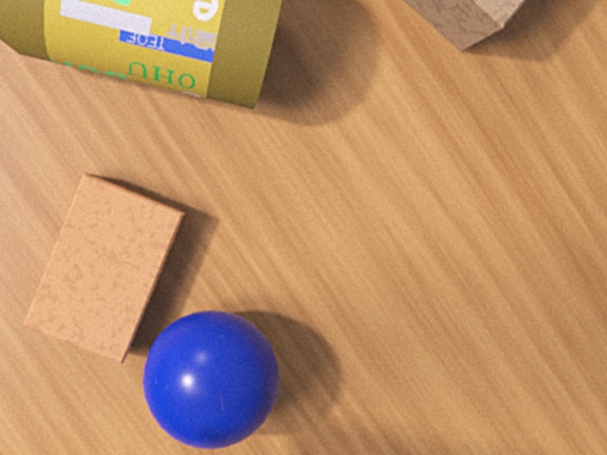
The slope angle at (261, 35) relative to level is 16°.
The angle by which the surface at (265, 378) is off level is 51°.
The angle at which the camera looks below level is 81°.
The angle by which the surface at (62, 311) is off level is 0°.
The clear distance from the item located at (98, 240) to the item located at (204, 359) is 0.3 inches.
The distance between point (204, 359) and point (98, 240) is 2.1 inches.
